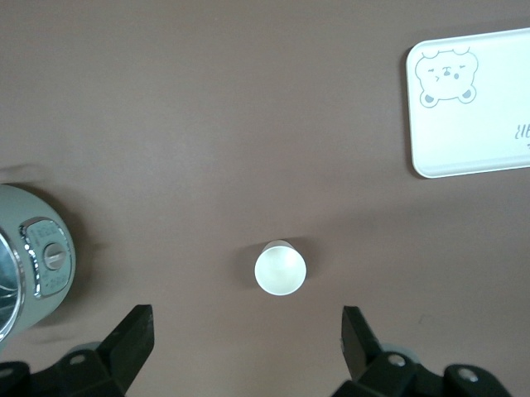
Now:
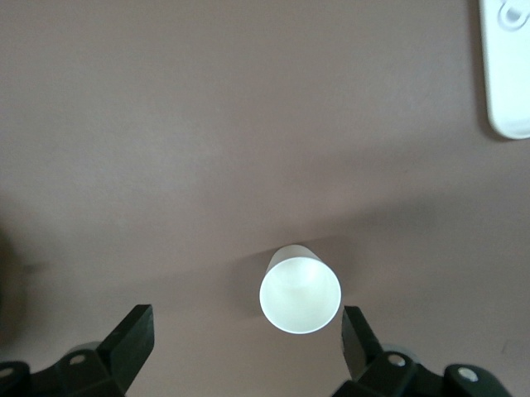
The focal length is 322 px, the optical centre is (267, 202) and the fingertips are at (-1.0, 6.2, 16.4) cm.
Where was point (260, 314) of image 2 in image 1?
[254, 286]
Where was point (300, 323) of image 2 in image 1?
[279, 290]
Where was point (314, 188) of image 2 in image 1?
[295, 202]
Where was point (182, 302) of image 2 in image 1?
[200, 276]
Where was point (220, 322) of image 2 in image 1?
[226, 291]
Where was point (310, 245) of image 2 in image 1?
[291, 241]
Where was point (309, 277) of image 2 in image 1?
[288, 263]
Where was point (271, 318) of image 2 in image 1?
[262, 286]
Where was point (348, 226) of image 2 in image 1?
[316, 229]
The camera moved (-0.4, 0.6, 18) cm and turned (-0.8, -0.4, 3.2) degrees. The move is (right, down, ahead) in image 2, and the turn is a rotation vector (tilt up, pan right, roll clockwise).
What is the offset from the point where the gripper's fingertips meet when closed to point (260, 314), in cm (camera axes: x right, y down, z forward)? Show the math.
In image 1: (254, 286)
Lens distortion: small
Corrected for the turn = (254, 286) rotated by (0.8, 0.4, -3.2) degrees = (261, 282)
Shift in y = 282 - 314 = -32 px
Pixels from centre = 282 - 202 = 80 px
Depth = (focal length * move down - pixels from centre * move ahead) / shift = (322 * 0.6 - 80 * 18) / (-32) = (193.2 - 1440) / (-32) = -1246.8 / (-32) = 39.0 cm
Right of the camera = (x - centre x) * depth / focal length = (260 - 267) * 39.0 / 322 = -0.8 cm
Down from the camera = (y - centre y) * depth / focal length = (314 - 202) * 39.0 / 322 = 13.6 cm
From the fingertips = (right, down, depth) - fingertips = (-0.8, 13.6, 39.0) - (-1.0, 6.2, 16.4) = (0.2, 7.4, 22.6) cm
Between the fingers? no
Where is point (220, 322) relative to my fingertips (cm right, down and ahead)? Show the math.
In image 1: (226, 291)
Lens distortion: small
Corrected for the turn = (226, 291) rotated by (0.8, 0.4, -3.2) degrees = (233, 288)
Shift in y = 288 - 322 = -34 px
Pixels from centre = 288 - 202 = 86 px
Depth = (focal length * move down - pixels from centre * move ahead) / shift = (322 * 0.6 - 86 * 18) / (-34) = (193.2 - 1548) / (-34) = -1354.8 / (-34) = 39.8 cm
Right of the camera ≈ -5.9 cm
Down from the camera ≈ 15.0 cm
From the fingertips = (right, down, depth) - fingertips = (-5.9, 15.0, 39.8) - (-1.0, 6.2, 16.4) = (-4.9, 8.8, 23.4) cm
Between the fingers? no
